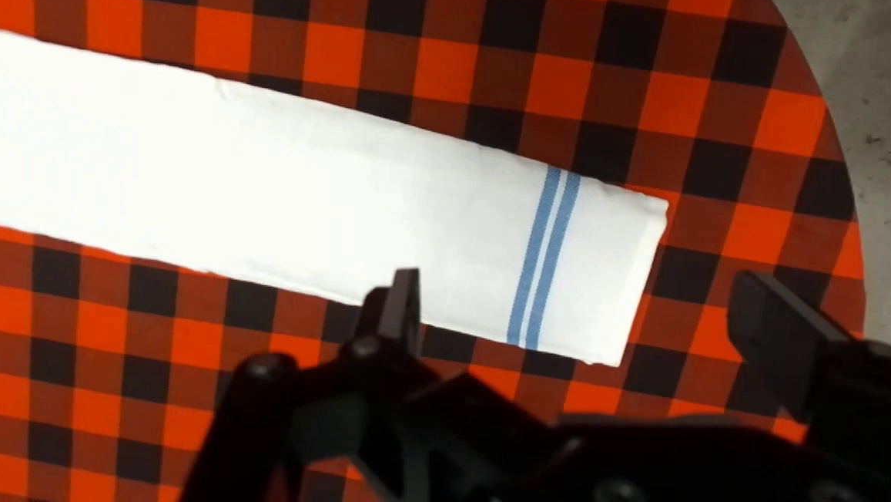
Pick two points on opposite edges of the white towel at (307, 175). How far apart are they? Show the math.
Actual size ≈ 14.7 cm
Edges: (281, 287), (324, 103)
Size in pixels = √((324 - 281)² + (287 - 103)²) = 189 px
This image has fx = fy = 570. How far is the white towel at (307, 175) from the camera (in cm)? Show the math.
Distance from the camera = focal length · actual size / size in pixels = 570 · 14.7 / 189 = 44.3 cm
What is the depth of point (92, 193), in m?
0.44
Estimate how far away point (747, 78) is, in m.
0.39
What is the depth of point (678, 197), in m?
0.41
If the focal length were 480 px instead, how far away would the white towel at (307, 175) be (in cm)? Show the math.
Distance from the camera = focal length · actual size / size in pixels = 480 · 14.7 / 189 = 37.3 cm
